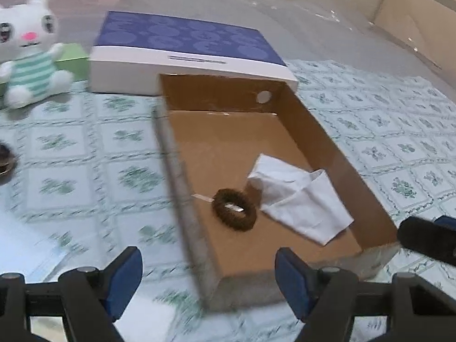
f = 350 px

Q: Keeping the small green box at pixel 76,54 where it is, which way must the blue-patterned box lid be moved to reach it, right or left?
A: Left
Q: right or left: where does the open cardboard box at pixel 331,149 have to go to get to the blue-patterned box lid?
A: Left
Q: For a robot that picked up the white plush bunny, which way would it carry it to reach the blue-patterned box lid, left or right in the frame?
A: Right
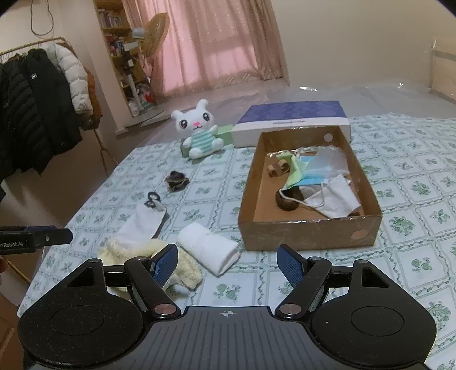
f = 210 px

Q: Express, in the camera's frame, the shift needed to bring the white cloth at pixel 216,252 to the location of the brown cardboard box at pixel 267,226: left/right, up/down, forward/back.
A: 2.9 in right, 1.7 in up, 1.0 in back
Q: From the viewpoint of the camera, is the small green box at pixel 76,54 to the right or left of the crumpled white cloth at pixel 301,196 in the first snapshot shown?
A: Left
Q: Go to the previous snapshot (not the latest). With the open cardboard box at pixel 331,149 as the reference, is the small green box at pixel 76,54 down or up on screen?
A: Up
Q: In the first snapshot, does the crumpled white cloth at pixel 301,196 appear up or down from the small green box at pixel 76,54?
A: Down
